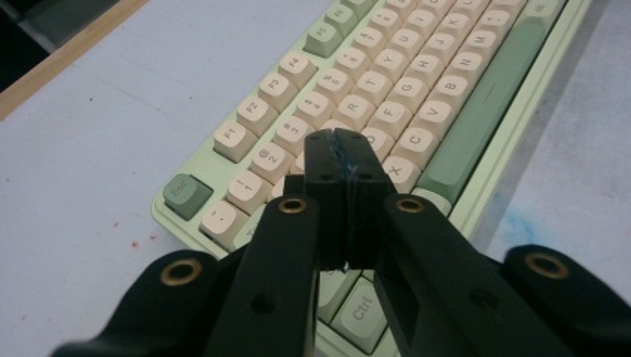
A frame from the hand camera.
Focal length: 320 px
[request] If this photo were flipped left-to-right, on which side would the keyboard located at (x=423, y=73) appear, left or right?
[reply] left
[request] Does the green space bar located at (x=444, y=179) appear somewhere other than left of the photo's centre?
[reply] yes
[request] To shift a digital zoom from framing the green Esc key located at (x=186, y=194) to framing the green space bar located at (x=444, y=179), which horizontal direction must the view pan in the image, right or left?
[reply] right
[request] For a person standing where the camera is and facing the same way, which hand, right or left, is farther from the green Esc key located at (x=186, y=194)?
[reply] right
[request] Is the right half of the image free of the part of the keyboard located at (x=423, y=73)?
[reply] no
